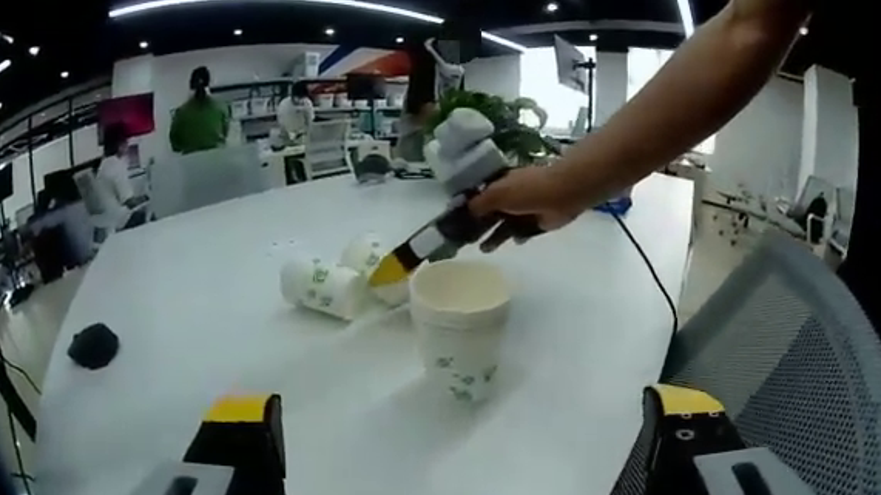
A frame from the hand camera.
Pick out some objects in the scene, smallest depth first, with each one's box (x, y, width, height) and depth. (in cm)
white paper cup: [410, 259, 101, 143], 21.0 cm
white paper cup: [281, 258, 86, 63], 32.7 cm
white paper cup: [339, 233, 70, 72], 38.1 cm
green potted plant: [426, 89, 136, 78], 84.9 cm
white office chair: [150, 143, 117, 76], 92.6 cm
computer monitor: [554, 35, 35, 59], 196.0 cm
white office chair: [302, 120, 48, 60], 280.8 cm
computer monitor: [346, 74, 41, 26], 362.9 cm

